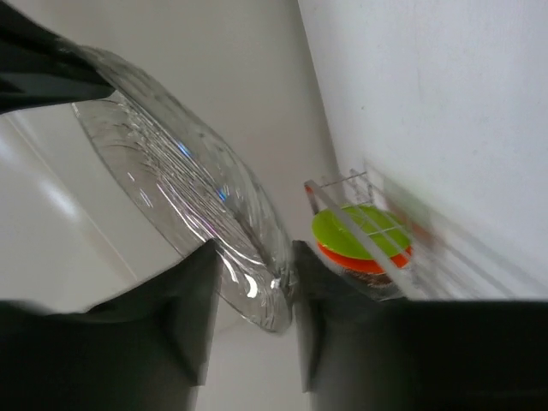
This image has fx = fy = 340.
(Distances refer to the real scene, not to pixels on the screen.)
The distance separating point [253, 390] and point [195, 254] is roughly 30.9 in.
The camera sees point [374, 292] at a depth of 22.7 in.
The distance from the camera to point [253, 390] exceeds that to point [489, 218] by 17.4 in.
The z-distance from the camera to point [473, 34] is 10.5 in.
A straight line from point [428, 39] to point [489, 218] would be 7.5 in long.
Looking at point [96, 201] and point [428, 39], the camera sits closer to point [428, 39].
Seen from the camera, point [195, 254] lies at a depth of 4.7 in.
